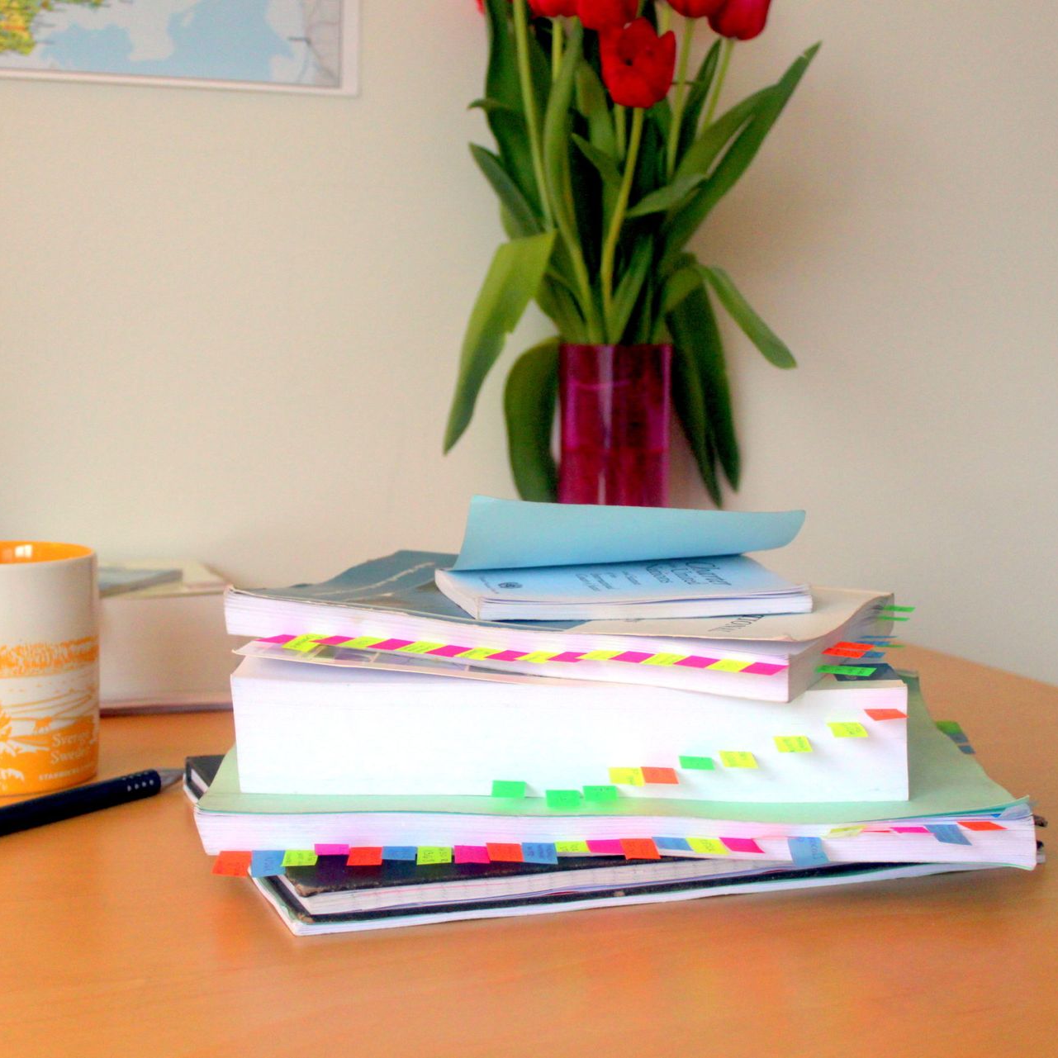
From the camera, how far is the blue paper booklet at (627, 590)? The depth of the blue paper booklet at (627, 590) is 0.598 m.
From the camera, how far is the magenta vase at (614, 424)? The depth of the magenta vase at (614, 424) is 0.926 m.
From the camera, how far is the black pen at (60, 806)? The depth of the black pen at (60, 806) is 0.641 m.
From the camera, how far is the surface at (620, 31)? The depth of the surface at (620, 31) is 0.845 m.
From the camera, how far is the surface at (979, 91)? The depth of the surface at (979, 91) is 1.074 m.
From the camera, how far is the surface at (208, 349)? The depth of the surface at (208, 349) is 0.951 m.
